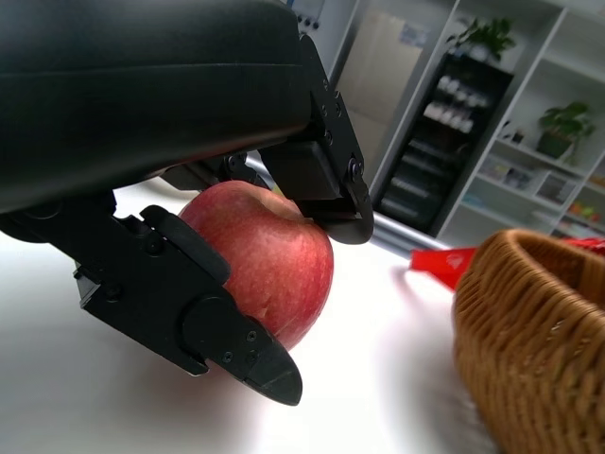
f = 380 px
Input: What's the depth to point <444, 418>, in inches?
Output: 6.8 in.
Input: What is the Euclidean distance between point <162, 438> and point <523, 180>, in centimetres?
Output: Close to 301.4 cm.
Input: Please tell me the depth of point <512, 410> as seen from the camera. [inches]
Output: Somewhere near 6.0 in.
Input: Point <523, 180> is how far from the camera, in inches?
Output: Point <523, 180> sits about 104.4 in away.
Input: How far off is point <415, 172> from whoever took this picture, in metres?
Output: I'd estimate 2.647 m.
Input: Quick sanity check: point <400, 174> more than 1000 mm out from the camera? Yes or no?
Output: Yes
